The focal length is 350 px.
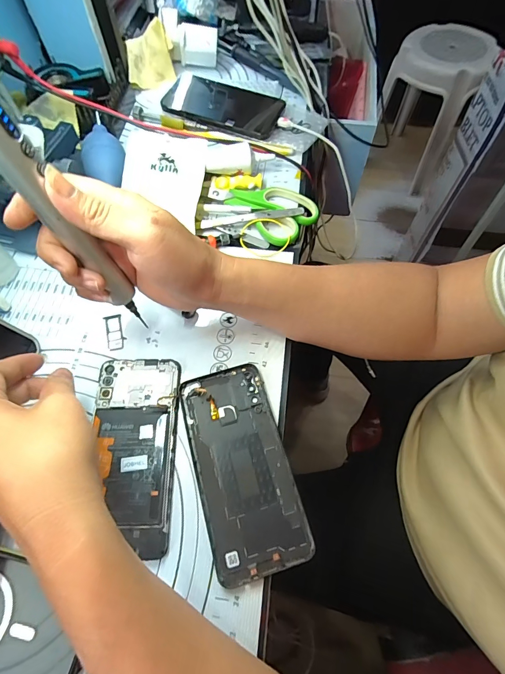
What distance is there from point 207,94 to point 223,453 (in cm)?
69.4

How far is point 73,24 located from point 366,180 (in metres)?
1.26

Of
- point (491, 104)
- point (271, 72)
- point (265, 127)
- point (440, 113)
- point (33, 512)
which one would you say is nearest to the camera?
point (33, 512)

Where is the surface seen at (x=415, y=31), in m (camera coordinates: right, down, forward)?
(0.547, -1.025, 1.163)

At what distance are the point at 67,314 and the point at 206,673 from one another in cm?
30.0

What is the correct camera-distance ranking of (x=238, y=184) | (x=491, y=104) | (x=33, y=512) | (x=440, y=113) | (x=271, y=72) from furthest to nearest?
(x=440, y=113), (x=491, y=104), (x=271, y=72), (x=238, y=184), (x=33, y=512)

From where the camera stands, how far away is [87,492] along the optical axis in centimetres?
18.6

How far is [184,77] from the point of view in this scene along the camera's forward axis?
0.55 meters

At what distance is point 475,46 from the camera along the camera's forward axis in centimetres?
113.4

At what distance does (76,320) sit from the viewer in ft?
1.11

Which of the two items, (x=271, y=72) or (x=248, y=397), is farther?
(x=271, y=72)

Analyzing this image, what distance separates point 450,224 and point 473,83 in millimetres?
472

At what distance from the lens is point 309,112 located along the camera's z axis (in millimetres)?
476

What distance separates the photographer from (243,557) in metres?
0.25

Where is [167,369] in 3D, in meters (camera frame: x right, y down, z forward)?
(-0.076, 0.029, 0.308)

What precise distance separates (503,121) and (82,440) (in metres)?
0.84

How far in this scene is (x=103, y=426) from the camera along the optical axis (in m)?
0.28

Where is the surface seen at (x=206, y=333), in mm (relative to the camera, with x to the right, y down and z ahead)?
(-44, -3, 334)

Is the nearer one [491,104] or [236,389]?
[236,389]

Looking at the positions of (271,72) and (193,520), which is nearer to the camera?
(193,520)

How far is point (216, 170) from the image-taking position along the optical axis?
1.299 feet

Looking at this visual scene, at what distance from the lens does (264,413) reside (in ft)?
0.97

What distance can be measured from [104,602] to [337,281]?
0.862ft
